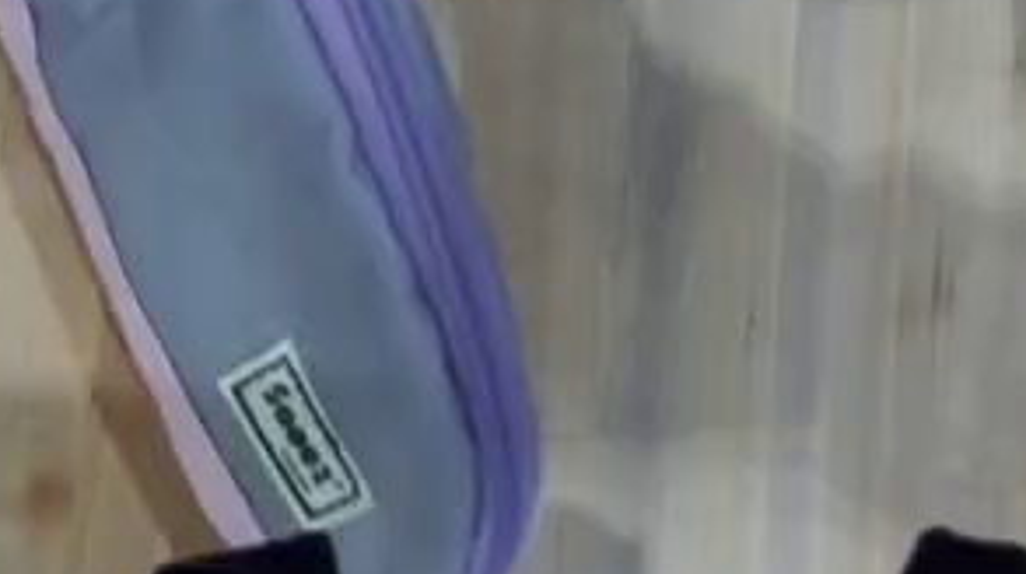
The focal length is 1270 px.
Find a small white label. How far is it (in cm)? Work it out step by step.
Location: (267, 383)
Edges: (253, 357), (338, 522)
Span in pixels = √((338 − 253)² + (522 − 357)²) = 186 px
Real span ≈ 4.0 cm
Distance = focal length × real span / span in pixels = 1270 × 4.0 / 186 = 27.3 cm
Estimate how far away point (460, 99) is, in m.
0.353
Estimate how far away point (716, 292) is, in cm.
36.8
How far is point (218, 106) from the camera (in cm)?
25.7
